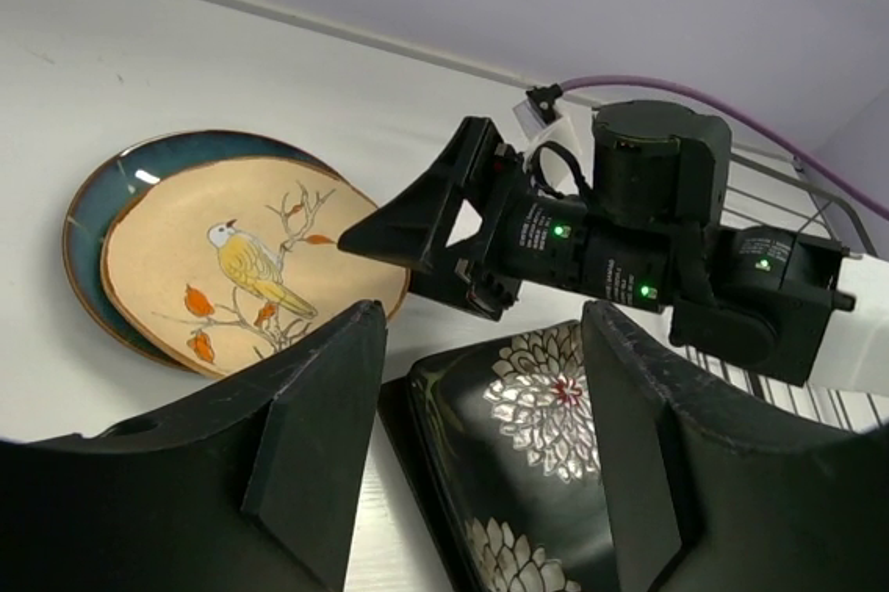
> In which direction and by how much should the end effector translate sideways to align with the black square plate at (x=548, y=472), in cm? Round it.
right 4 cm
> Depth of the black square plate at (x=548, y=472) from the viewer, in cm? Round it.
44 cm
